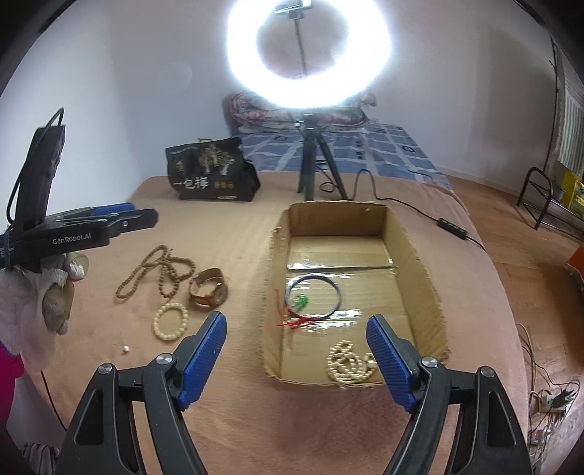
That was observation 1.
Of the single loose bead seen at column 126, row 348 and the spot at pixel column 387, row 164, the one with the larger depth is the spot at pixel column 387, row 164.
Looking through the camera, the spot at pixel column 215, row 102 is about thirty-six inches away.
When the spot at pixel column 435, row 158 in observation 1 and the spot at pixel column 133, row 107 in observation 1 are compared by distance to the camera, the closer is the spot at pixel column 133, row 107 in observation 1.
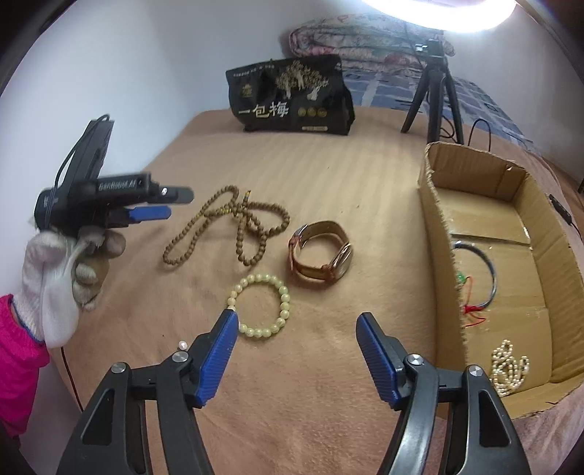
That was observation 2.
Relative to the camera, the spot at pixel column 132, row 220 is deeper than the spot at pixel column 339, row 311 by two inches.
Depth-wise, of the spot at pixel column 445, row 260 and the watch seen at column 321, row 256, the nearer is the spot at pixel column 445, row 260.
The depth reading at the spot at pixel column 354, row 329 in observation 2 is seven inches.
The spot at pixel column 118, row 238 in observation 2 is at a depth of seven inches.
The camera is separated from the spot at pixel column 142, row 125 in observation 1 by twenty-two inches.
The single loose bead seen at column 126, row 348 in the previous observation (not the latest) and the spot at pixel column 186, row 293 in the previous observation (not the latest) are five inches apart.
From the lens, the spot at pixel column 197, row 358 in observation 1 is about three inches away.
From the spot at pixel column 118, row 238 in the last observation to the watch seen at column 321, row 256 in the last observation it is eight inches.
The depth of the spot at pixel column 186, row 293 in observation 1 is twelve inches.
